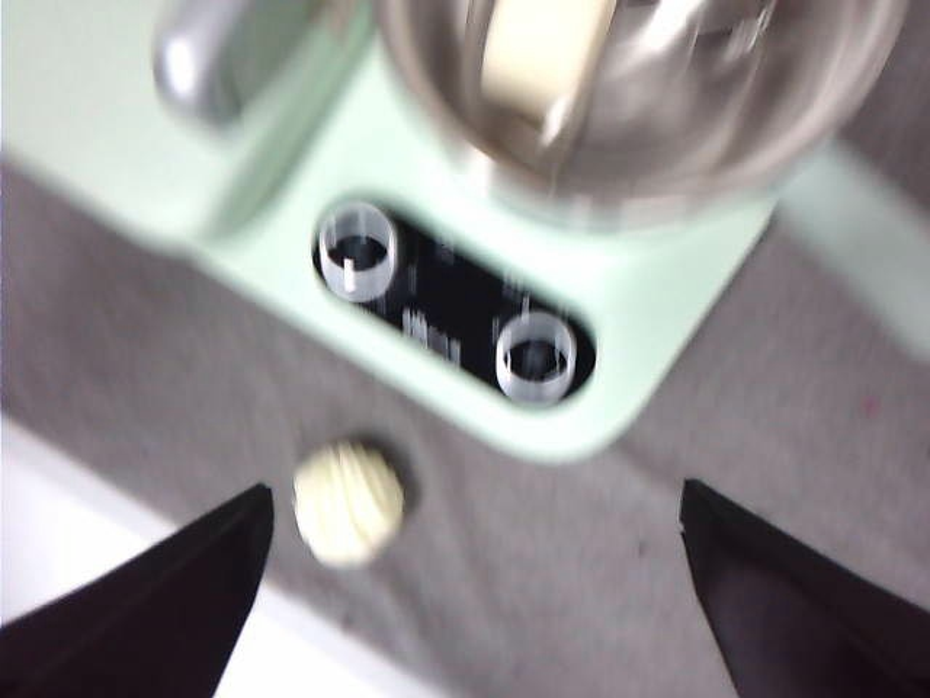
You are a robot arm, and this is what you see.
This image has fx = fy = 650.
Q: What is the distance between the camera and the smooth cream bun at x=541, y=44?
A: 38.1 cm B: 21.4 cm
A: B
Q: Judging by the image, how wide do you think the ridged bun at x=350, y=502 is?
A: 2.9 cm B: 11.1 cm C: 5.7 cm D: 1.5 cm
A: C
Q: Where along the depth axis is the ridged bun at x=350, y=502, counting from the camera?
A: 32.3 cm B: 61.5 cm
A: A
